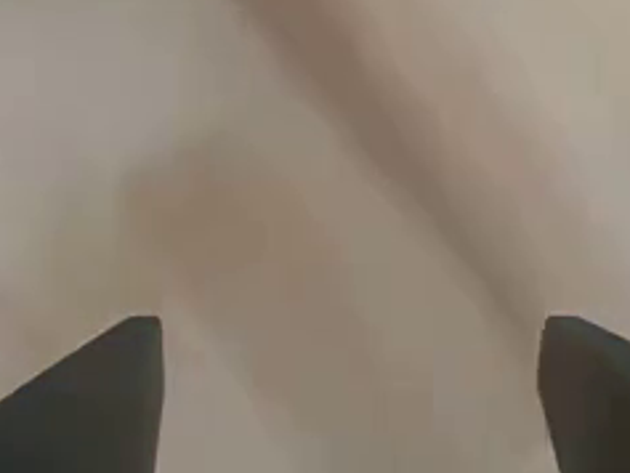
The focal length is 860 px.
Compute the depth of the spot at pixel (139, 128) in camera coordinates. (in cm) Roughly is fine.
28cm.
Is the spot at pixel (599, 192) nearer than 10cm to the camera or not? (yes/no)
No.
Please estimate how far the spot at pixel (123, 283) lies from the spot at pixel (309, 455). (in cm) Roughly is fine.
9cm.
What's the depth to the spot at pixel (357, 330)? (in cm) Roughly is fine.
30cm.
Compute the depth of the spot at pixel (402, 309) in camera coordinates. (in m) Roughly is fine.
0.30m.
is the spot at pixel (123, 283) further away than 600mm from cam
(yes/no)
No.
